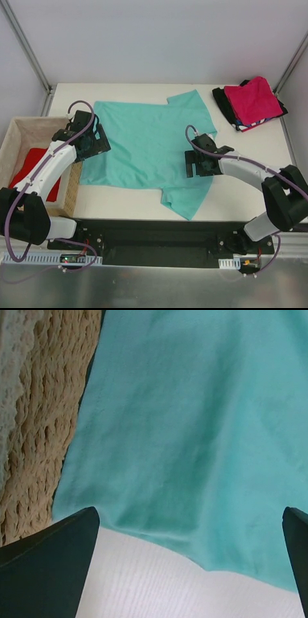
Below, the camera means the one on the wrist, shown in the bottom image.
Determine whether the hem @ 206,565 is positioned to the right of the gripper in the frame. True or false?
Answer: true
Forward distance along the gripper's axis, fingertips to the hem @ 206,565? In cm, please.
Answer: 3 cm
